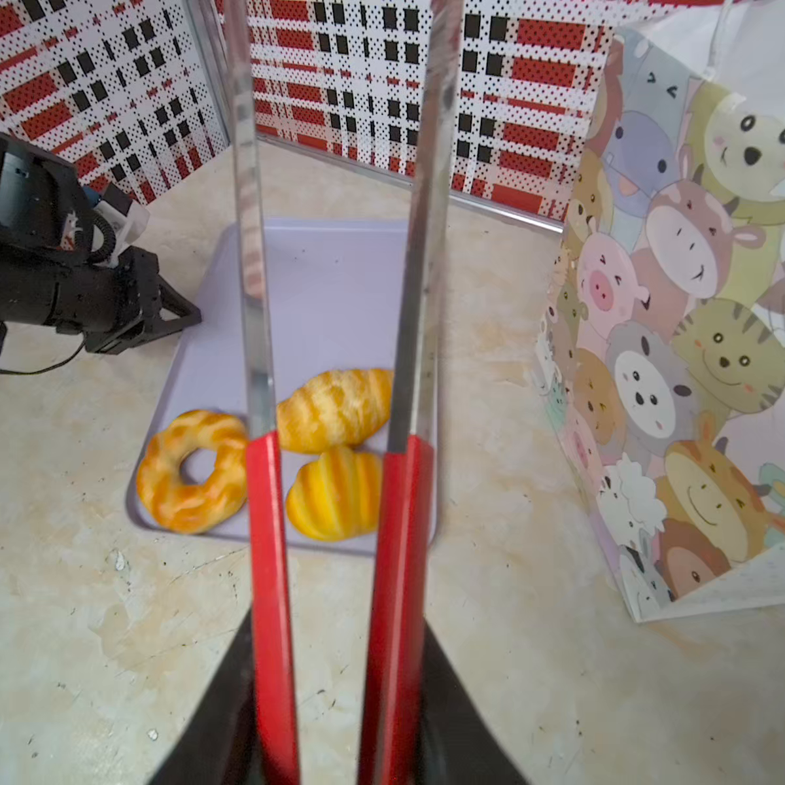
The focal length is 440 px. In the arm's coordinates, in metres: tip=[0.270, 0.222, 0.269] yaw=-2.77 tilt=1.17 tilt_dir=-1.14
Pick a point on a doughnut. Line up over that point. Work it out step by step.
Doughnut: at (186, 508)
Going straight down, the gripper lands at: (327, 634)
Error right in the picture: about -0.148 m
Error up in the picture: about 0.138 m
Picture right, in the arm's axes = (cos(yaw), sin(yaw)) = (cos(-2.77), sin(-2.77)) = (-0.932, -0.363)
Picture up, in the arm's axes = (-sin(yaw), cos(yaw)) = (0.363, -0.932)
Move = error right * picture right + error up * picture up = -0.148 * (-0.932, -0.363) + 0.138 * (0.363, -0.932) = (0.188, -0.075) m
Target = tip + move = (0.270, 0.222) + (0.188, -0.075) = (0.458, 0.147) m
Distance to move = sqrt(0.188^2 + (-0.075)^2) = 0.202 m
Already lined up (within 0.02 m)? 0.202 >= 0.02, so no
